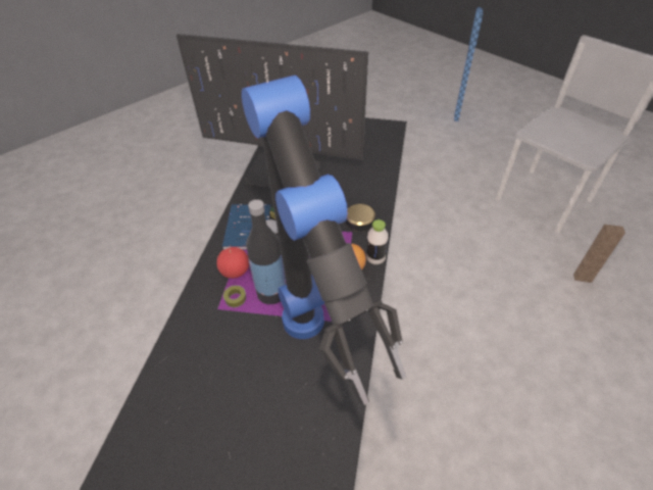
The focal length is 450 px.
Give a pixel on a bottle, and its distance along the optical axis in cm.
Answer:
[264,256], 98.1 cm

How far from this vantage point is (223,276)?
46.44 inches

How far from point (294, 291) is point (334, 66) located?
60.1 cm

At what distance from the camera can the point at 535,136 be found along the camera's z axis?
7.694ft

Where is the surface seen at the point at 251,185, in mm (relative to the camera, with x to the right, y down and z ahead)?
(-239, -190, 1422)

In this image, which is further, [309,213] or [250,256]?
[250,256]

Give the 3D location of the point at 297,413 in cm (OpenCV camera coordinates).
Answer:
(-6.0, 35.0, 92.7)

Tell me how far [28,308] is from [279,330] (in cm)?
179.2

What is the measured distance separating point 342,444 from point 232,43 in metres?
1.010

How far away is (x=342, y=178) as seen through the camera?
1.448 m

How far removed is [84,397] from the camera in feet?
6.228

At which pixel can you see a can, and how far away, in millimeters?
(360, 217), 1270 millimeters

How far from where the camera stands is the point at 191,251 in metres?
2.456

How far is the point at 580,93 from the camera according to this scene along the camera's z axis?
240.5cm

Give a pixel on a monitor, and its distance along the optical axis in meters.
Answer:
(265, 62), 1.192 meters

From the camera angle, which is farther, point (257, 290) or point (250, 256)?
point (257, 290)

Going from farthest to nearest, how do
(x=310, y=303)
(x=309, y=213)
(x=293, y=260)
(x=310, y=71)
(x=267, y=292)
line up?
1. (x=310, y=71)
2. (x=267, y=292)
3. (x=310, y=303)
4. (x=293, y=260)
5. (x=309, y=213)

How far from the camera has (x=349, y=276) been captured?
2.091 ft

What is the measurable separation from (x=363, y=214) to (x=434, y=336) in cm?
101.9

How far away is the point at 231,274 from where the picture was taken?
3.705 feet
